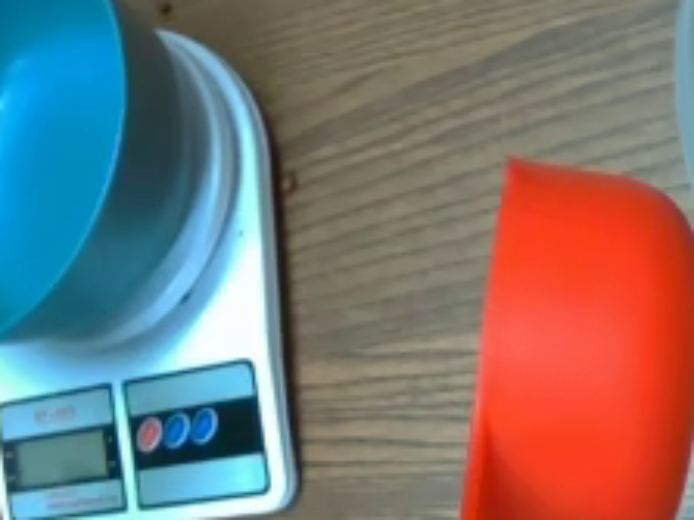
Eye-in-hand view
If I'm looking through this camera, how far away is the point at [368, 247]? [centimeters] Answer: Approx. 42.6cm
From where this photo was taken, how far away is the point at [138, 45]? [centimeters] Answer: Approx. 38.3cm
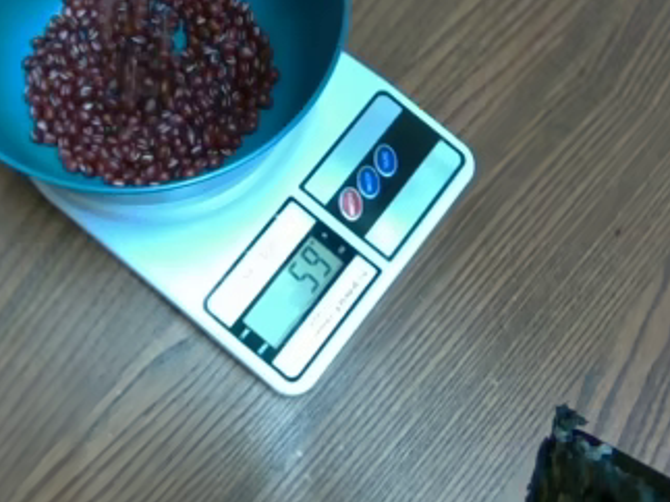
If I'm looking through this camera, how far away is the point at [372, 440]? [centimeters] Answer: Approx. 31.9cm
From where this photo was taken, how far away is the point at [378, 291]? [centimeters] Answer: Approx. 32.2cm
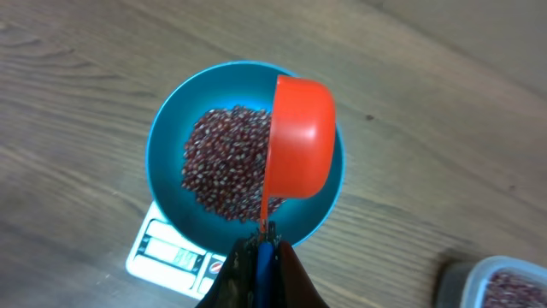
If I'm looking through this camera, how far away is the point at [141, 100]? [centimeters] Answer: Approx. 32.6cm
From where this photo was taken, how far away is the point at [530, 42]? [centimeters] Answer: Approx. 42.9cm
